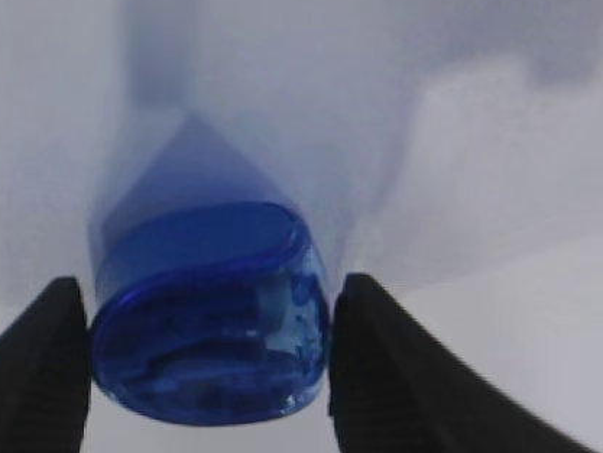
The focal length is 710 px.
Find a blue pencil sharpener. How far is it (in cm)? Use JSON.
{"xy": [211, 327], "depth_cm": 11.2}
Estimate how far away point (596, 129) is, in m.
0.118
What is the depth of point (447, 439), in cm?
7.2
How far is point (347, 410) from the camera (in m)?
0.109
